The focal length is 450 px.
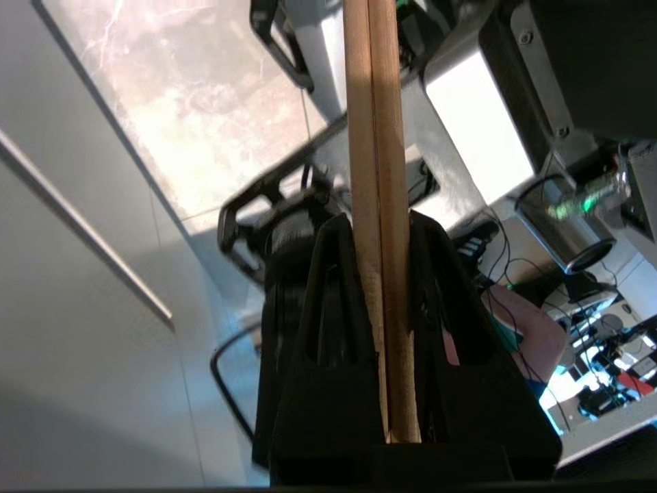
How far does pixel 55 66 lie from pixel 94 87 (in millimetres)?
219

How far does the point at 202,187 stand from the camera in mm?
1094

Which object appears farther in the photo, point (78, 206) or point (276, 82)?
point (276, 82)

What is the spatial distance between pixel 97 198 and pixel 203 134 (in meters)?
0.423

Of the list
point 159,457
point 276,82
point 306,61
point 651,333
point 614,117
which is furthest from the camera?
point 651,333

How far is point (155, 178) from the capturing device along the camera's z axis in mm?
1024

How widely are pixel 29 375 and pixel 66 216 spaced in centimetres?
21.0

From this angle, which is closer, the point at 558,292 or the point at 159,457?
the point at 159,457

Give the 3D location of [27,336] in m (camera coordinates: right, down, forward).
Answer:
(-0.231, 0.069, 0.347)

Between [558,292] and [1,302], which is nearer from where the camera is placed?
[1,302]

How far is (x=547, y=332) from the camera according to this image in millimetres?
1467

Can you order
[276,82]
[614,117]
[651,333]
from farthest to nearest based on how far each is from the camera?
[651,333], [276,82], [614,117]

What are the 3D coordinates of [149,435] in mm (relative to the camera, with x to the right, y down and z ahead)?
(-192, 203, 480)

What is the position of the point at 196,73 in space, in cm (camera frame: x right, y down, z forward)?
(-25.7, -33.4, 87.3)

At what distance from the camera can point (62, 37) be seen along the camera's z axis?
753 millimetres

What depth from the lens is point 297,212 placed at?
37.9 cm

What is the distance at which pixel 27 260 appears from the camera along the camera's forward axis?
0.386m

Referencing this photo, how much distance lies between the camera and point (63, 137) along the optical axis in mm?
561

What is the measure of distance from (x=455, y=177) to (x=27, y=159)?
0.418 m

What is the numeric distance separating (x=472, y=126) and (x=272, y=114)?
70.5cm

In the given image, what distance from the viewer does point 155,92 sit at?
874 millimetres

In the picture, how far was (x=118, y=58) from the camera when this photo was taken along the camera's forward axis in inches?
31.69

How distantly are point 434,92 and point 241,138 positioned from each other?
0.738 m
